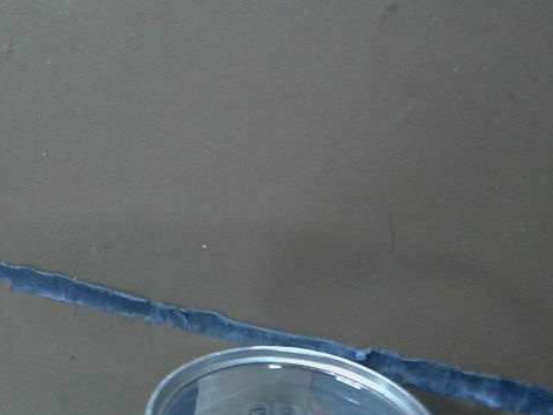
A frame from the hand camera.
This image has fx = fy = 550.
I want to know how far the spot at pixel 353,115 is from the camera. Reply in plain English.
In camera coordinates, the spot at pixel 353,115 has a depth of 16.1 cm.
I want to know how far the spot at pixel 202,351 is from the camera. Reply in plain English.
In camera coordinates, the spot at pixel 202,351 has a depth of 18.4 cm.
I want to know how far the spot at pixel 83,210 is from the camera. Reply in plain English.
In camera coordinates, the spot at pixel 83,210 has a depth of 18.4 cm.
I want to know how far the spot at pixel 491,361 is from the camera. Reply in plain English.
In camera coordinates, the spot at pixel 491,361 has a depth of 16.6 cm.
